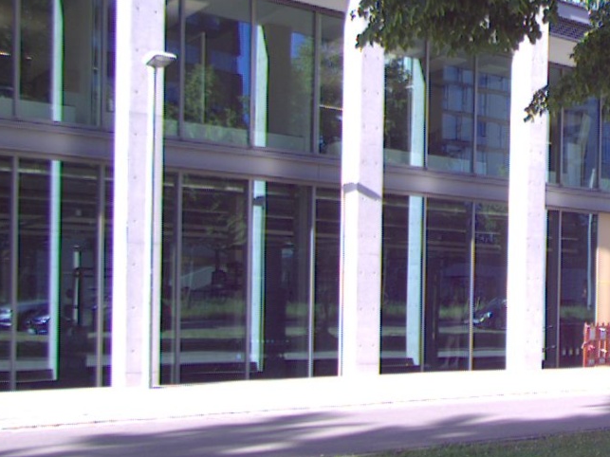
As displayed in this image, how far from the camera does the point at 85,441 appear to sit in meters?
9.70

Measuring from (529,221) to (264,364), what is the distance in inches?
232

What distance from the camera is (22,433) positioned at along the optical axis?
33.3 feet

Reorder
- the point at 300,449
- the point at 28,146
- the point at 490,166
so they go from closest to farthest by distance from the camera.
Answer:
the point at 300,449, the point at 28,146, the point at 490,166

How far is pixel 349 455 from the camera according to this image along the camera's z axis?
8.86m

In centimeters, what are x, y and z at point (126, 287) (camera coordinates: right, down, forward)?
(-244, 83, 1430)

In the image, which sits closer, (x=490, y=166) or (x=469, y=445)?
(x=469, y=445)

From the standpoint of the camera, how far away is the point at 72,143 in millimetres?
15943

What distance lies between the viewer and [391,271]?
18693 millimetres

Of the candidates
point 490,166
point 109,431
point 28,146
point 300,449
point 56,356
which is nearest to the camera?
point 300,449

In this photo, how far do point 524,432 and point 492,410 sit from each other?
1.61 meters

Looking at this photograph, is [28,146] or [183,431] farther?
[28,146]

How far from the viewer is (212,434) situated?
32.5ft

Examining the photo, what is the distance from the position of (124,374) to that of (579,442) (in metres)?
7.18

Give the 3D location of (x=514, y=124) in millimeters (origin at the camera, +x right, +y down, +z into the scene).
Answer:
(4086, -1982, 18243)

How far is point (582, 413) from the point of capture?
11357mm

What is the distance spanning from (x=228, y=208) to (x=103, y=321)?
26.7m

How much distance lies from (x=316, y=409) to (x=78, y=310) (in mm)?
7042

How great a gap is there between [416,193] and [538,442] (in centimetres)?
1174

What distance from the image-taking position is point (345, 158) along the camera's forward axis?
16.5 meters

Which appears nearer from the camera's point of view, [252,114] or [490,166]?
[252,114]

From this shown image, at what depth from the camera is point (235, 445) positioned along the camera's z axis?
939 centimetres

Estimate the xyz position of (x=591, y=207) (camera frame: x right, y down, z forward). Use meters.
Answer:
(6.64, -0.54, 21.27)
